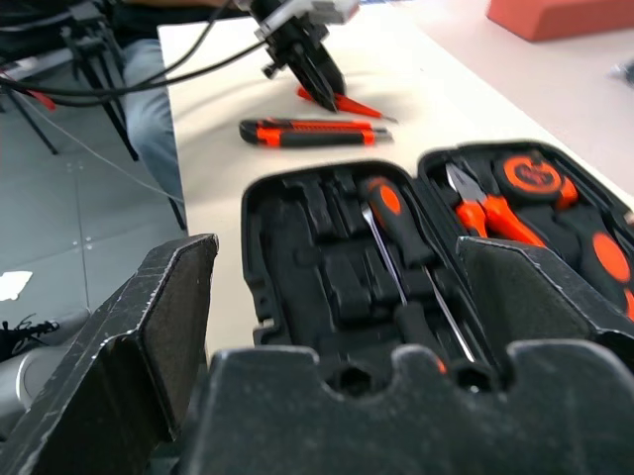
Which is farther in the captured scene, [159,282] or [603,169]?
[603,169]

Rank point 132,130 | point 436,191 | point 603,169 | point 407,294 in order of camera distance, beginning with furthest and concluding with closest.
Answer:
point 132,130 → point 603,169 → point 436,191 → point 407,294

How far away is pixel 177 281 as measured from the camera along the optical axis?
7.1 centimetres

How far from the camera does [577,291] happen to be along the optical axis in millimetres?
64

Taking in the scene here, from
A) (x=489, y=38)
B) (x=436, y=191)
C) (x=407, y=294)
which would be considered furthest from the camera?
(x=489, y=38)

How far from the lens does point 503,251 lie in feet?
0.267

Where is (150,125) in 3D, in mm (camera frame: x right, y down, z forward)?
(-338, -227, 815)

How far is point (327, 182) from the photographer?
33.0cm

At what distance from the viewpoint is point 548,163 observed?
334 mm

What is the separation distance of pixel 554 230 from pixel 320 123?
8.98 inches

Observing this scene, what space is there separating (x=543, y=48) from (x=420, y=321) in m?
0.525

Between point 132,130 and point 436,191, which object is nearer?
point 436,191

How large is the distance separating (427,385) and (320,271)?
0.234 meters

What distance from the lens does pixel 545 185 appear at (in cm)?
31.7

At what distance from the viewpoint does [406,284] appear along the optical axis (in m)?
0.260

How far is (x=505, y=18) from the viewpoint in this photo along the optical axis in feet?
1.905

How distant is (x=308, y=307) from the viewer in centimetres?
26.4

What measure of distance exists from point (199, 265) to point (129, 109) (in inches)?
35.51

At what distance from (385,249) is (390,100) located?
251 mm

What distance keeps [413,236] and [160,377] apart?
0.242 m

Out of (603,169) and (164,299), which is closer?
(164,299)

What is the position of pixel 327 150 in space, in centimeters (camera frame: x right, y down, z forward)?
(1.4, -8.4, 39.3)

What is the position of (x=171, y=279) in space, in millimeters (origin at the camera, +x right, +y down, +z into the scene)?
(-25, 8, 69)
